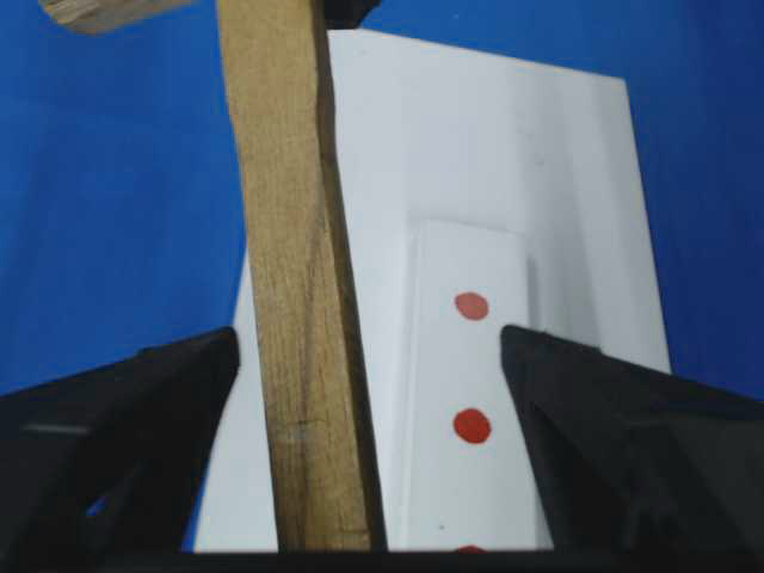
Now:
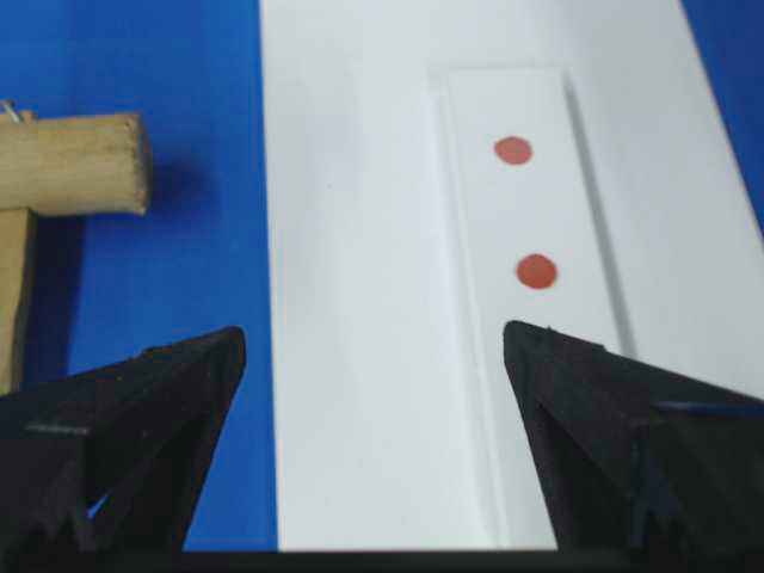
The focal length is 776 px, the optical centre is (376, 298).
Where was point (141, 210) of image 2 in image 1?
hidden
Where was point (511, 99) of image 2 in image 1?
[478, 257]
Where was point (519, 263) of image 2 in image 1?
[457, 415]
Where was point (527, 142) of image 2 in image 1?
[484, 301]
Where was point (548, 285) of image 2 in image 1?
[480, 441]
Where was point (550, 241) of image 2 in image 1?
[489, 399]
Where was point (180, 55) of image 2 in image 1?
[182, 148]
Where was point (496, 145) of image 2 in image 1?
[456, 296]
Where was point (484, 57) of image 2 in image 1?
[461, 209]
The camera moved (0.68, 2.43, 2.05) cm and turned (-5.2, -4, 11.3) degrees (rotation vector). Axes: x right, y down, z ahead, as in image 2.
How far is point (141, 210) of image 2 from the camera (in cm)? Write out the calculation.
Same point in image 1: hidden, so can't triangulate
Estimated depth: about 33.5 cm
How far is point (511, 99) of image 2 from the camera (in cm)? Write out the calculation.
Same point in image 1: (478, 257)
Lens distortion: small
With the camera's turn undone = (478, 257) rotated by (5.2, 4, -11.3) degrees = (517, 160)
Parallax in y = 160 - 99 = 61 px
Pixels from centre = 160 - 298 = -138 px
Depth = (focal length * move down - pixels from centre * move ahead) / parallax = (776 * 2.43 - (-138) * 2.05) / 61 = (1885.68 - (-282.9)) / 61 = 2168.58 / 61 = 35.6 cm
